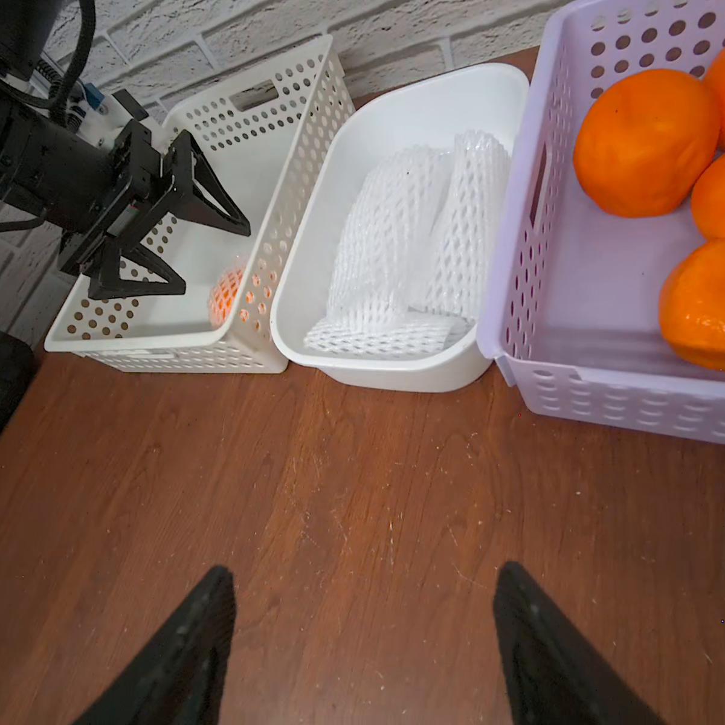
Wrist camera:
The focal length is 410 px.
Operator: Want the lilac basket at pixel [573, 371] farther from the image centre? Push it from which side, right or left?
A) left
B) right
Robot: A
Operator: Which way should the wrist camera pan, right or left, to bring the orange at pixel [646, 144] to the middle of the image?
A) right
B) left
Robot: A
